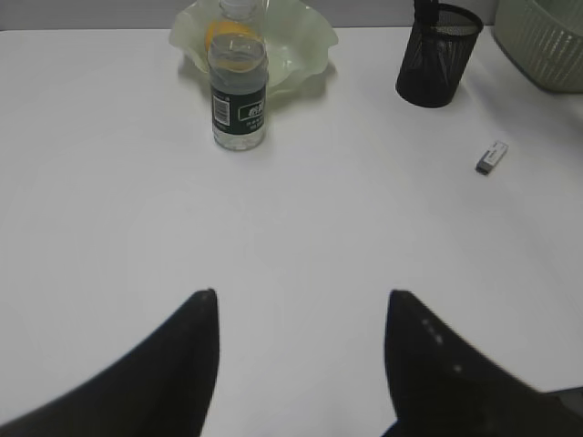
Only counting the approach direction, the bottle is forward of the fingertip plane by 0.352 m.
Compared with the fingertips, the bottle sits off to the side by 0.056 m left.
